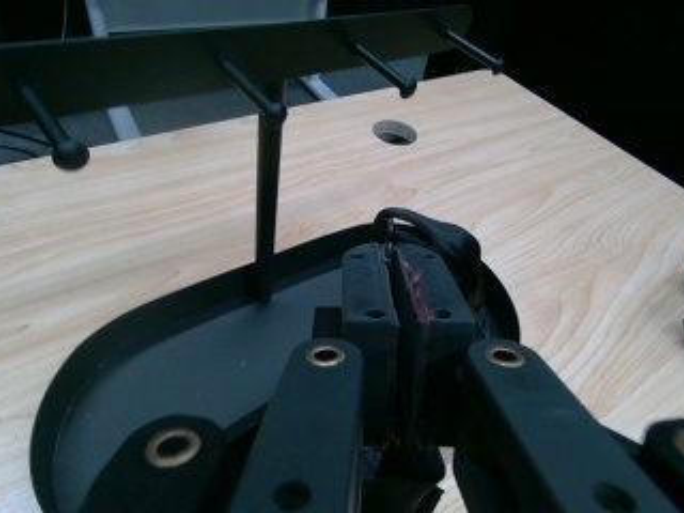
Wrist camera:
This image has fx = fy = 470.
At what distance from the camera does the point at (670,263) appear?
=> 420 millimeters
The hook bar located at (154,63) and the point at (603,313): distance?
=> 361 millimeters
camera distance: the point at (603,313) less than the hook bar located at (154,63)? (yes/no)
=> no
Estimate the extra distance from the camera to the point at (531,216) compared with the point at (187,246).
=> 84 millimeters
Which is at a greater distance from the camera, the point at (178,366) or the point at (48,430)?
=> the point at (178,366)
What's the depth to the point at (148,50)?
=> 155 millimeters
